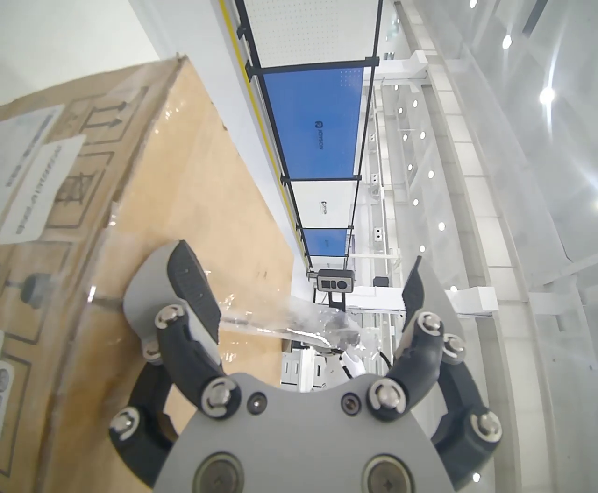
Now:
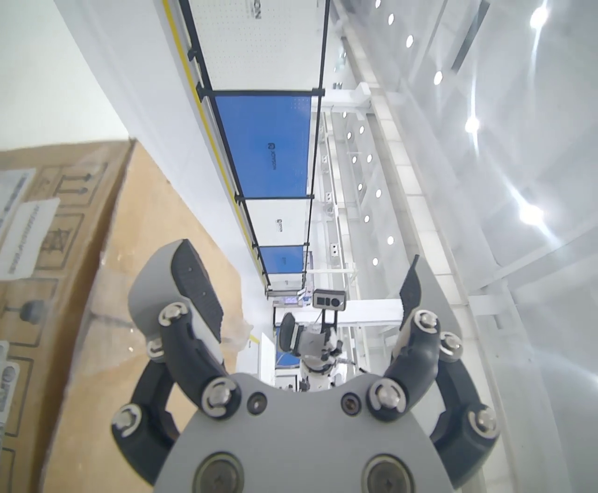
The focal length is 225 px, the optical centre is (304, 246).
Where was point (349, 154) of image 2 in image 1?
[400, 131]
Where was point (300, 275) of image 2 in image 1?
[341, 259]
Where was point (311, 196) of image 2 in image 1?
[358, 177]
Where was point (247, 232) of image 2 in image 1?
[292, 213]
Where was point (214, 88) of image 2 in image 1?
[262, 65]
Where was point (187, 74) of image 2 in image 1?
[236, 52]
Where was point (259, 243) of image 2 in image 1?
[303, 225]
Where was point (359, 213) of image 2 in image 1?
[407, 195]
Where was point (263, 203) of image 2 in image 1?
[308, 184]
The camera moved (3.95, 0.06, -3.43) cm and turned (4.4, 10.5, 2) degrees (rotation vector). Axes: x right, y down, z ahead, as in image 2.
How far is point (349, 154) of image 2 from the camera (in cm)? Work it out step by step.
In image 1: (400, 131)
Lens distortion: small
Without the rotation = (400, 131) rotated by (-4.4, -10.5, -2) degrees = (349, 155)
Disparity in y = 155 - 154 = 1 px, too small to triangulate
Estimated depth ≈ 1025.4 cm
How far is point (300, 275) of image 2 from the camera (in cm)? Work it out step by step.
In image 1: (341, 259)
Lens distortion: small
Without the rotation = (341, 259) rotated by (-4.4, -10.5, -2) degrees = (300, 276)
Disparity in y = 276 - 275 = 1 px, too small to triangulate
Estimated depth ≈ 602.3 cm
